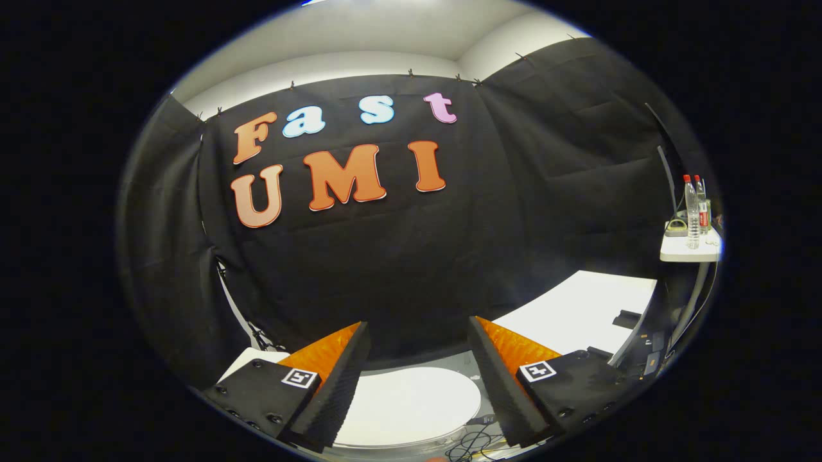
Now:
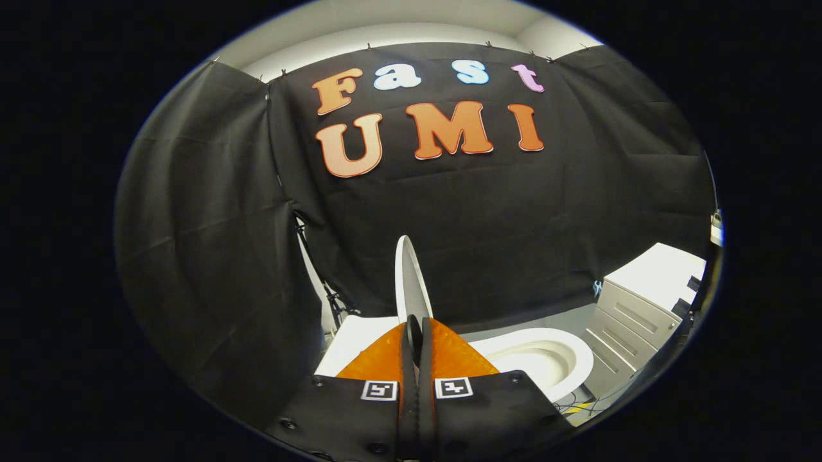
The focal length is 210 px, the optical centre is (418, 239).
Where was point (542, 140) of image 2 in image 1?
[444, 177]
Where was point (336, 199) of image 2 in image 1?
[249, 247]
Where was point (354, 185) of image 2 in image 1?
[261, 236]
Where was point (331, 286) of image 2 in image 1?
[255, 324]
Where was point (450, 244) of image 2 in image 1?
[350, 289]
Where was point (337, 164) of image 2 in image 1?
[246, 215]
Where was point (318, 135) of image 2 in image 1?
[233, 184]
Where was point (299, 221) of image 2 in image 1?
[221, 265]
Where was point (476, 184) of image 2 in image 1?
[368, 231]
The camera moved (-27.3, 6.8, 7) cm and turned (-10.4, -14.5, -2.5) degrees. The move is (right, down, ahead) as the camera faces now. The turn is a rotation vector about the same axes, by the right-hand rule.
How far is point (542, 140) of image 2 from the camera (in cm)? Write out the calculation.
In image 1: (444, 177)
Lens distortion: too large to triangulate
Depth by eye ≈ 92.4 cm
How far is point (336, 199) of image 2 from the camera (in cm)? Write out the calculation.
In image 1: (249, 247)
Lens distortion: too large to triangulate
Depth by eye ≈ 107.9 cm
